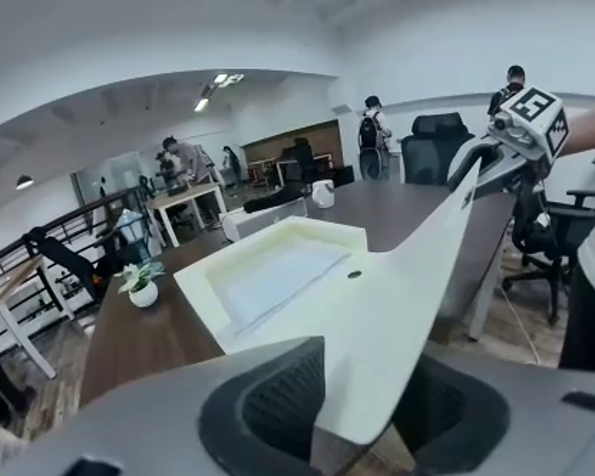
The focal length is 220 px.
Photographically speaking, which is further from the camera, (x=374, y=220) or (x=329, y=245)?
(x=374, y=220)

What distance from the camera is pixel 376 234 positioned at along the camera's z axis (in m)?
0.517

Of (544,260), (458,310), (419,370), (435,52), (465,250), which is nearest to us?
(419,370)

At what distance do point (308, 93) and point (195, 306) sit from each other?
4.492m

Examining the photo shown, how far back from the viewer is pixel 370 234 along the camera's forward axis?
1.718 feet

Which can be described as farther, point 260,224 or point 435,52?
point 435,52

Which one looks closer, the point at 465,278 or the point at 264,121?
the point at 465,278

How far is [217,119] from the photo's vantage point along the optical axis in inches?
205.20

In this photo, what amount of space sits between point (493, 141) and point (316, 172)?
3.586 metres

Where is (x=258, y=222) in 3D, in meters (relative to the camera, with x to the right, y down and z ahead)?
(-0.113, -0.043, 0.636)

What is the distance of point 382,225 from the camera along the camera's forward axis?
1.812 ft

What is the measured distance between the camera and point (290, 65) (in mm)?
2649

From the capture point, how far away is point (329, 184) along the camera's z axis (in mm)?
756

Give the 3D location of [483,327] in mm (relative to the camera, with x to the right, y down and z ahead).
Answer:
(1018, 534, 886)

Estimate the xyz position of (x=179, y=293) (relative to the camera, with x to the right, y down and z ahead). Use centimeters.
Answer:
(-26.2, 12.1, 46.5)

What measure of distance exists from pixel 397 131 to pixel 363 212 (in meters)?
3.022

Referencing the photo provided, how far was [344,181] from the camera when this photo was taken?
3.798m

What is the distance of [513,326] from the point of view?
0.788 m

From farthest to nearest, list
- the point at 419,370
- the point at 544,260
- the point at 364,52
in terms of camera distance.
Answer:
the point at 364,52 > the point at 544,260 > the point at 419,370

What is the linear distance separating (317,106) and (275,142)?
1.358m

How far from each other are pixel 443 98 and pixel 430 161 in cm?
194.3

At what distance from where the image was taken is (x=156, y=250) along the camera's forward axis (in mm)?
2782

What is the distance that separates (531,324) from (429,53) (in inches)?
128.89
